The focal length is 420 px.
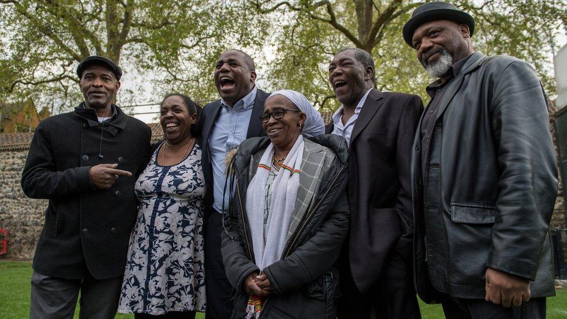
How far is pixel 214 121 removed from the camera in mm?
3619

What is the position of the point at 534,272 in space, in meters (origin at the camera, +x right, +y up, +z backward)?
(1.10, -0.50, -1.83)

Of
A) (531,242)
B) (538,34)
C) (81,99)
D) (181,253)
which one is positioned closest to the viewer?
(531,242)

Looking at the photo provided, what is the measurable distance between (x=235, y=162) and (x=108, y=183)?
1.04m

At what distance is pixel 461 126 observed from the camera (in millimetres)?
2225

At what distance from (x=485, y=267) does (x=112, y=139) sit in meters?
2.82

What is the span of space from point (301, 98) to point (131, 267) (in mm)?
1803

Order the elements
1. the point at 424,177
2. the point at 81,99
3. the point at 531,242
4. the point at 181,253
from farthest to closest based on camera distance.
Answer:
the point at 81,99
the point at 181,253
the point at 424,177
the point at 531,242

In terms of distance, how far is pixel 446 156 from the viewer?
226 cm

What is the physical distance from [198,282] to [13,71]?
498 inches

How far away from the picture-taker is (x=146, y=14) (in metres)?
13.4

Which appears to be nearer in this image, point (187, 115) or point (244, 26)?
point (187, 115)

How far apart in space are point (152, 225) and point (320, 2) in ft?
32.1

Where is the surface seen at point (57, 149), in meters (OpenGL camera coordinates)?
(-1.75, 0.08, -3.22)

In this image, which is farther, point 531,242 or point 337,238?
point 337,238

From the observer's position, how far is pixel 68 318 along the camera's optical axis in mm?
3137

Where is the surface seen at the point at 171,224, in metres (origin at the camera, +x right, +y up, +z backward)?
(-0.85, -0.49, -3.16)

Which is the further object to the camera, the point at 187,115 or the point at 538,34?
the point at 538,34

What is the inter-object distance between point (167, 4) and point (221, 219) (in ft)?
32.5

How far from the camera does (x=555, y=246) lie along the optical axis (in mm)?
8977

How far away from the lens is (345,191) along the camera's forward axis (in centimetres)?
273

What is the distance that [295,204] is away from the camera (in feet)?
8.34

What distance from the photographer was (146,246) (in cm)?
314
